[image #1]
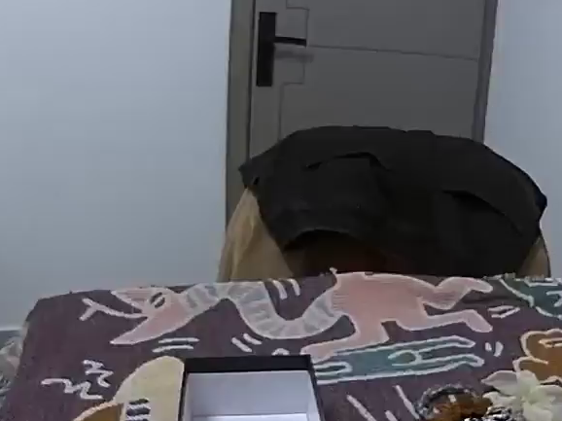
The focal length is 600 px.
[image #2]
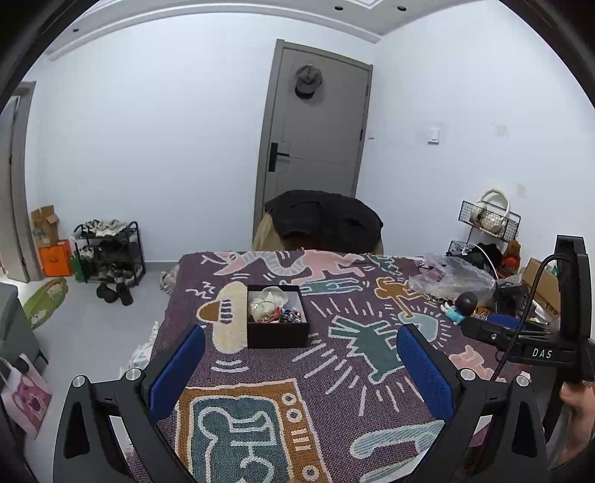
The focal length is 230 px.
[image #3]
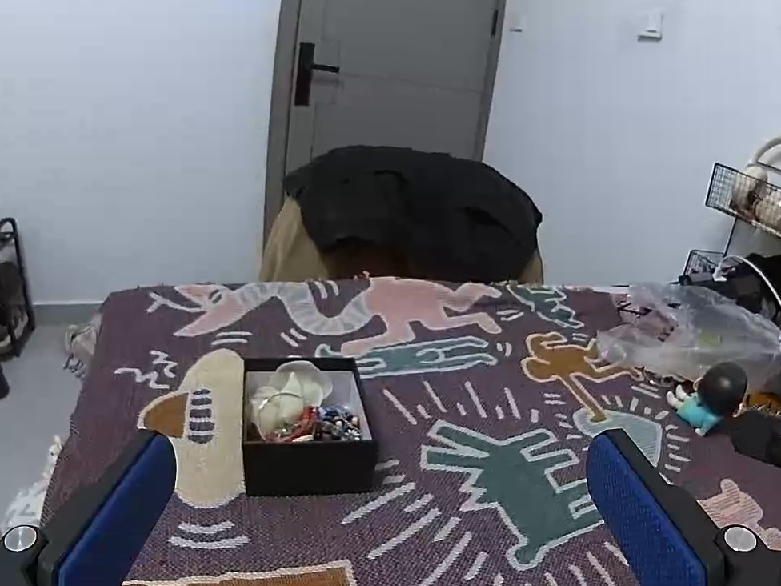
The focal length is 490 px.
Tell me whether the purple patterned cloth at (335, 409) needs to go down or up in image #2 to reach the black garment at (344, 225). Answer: up
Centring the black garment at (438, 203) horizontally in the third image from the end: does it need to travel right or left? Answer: left
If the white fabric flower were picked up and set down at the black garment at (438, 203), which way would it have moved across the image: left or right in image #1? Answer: left
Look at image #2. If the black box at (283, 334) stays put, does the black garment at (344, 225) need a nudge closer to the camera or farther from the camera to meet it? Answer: closer
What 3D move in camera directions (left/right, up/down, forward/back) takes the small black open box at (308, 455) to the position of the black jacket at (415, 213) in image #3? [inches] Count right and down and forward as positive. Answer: (4.7, -10.2, 21.4)
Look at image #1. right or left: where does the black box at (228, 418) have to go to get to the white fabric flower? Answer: right
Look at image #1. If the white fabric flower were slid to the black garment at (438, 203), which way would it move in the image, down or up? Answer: up
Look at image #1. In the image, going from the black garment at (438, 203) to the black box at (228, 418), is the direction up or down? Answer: down
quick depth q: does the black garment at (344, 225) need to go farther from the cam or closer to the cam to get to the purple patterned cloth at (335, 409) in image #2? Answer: closer
